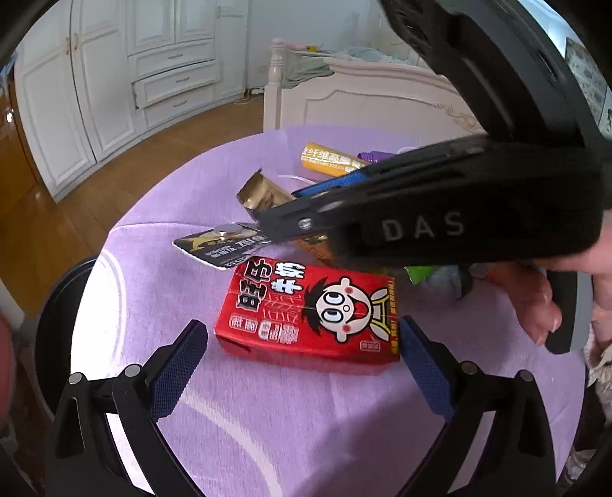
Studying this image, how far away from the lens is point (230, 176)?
0.685ft

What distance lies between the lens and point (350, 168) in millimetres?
194

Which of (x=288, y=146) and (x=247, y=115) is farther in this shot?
(x=247, y=115)

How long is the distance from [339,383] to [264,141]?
261 mm

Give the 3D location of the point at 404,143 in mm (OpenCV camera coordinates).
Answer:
(162, -175, 315)

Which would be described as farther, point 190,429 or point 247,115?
point 247,115

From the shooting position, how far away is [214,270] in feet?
0.482

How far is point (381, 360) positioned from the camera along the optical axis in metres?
0.097

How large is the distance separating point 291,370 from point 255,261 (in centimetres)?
6.2

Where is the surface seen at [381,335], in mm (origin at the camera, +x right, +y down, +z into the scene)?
(39, 39, 104)

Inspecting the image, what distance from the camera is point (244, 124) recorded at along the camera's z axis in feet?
5.401

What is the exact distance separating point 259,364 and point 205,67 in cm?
237.6

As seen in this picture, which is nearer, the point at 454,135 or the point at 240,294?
the point at 240,294

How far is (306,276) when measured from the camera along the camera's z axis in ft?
0.399

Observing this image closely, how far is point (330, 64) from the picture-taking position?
782 mm

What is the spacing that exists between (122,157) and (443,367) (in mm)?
2020

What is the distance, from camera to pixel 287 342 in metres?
0.100
